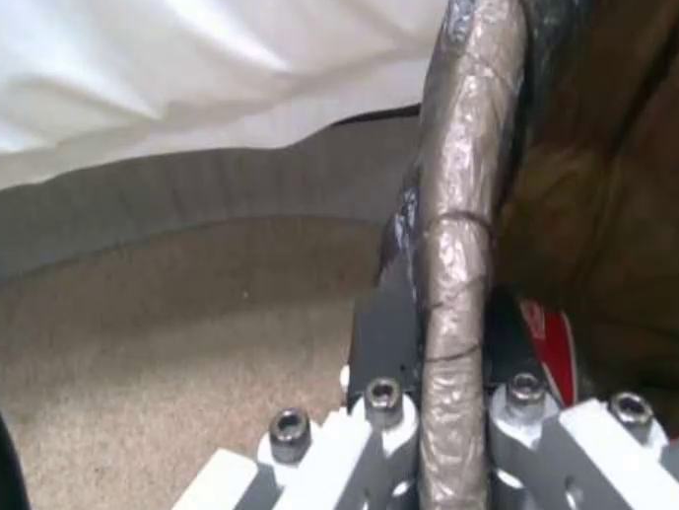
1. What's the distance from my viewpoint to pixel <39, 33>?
30.4 centimeters
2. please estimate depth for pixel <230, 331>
58.8 centimeters
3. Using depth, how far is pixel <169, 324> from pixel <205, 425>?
11.5 centimeters
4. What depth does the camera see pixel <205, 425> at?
53.7 centimeters
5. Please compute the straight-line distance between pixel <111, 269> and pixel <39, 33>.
37.8 centimeters
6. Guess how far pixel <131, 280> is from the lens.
63.5 centimeters
